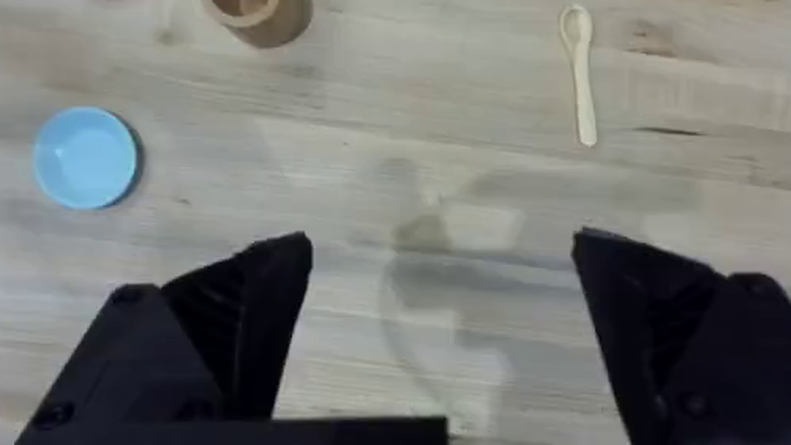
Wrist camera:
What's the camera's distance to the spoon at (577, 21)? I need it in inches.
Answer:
18.1 inches
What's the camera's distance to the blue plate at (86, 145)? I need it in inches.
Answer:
17.8 inches
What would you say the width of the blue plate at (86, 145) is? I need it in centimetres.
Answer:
7.9 centimetres
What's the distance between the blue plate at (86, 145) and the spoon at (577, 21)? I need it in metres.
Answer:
0.398 metres
